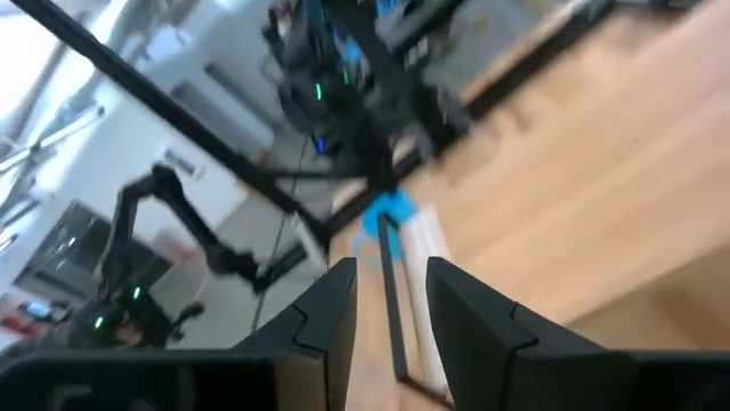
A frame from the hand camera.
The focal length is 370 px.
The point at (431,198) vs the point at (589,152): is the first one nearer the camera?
no
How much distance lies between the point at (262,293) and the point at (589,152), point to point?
Around 88.9 centimetres.
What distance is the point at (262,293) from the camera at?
100.6 centimetres.
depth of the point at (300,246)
Estimated at 96.1 centimetres.
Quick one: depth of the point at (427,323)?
Roughly 30.5 centimetres from the viewpoint.
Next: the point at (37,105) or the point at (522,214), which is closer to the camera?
The point at (522,214).
